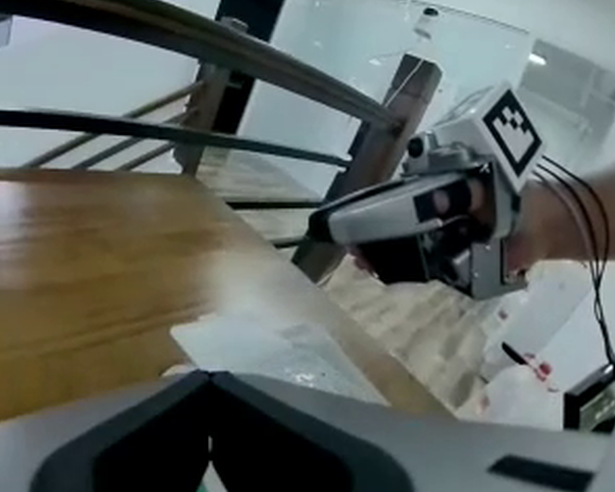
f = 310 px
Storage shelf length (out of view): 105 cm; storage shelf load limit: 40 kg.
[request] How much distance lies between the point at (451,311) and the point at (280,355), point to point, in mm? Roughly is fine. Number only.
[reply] 2855
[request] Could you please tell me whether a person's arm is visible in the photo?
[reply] Yes, on the right.
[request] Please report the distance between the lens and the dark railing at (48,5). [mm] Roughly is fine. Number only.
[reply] 267
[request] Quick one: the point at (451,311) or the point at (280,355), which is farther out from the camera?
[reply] point at (451,311)
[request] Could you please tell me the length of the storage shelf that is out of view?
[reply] 105 cm
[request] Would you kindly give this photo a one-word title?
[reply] Teleoperation
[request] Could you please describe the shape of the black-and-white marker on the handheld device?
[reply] It is a square, seen tilted at an angle.
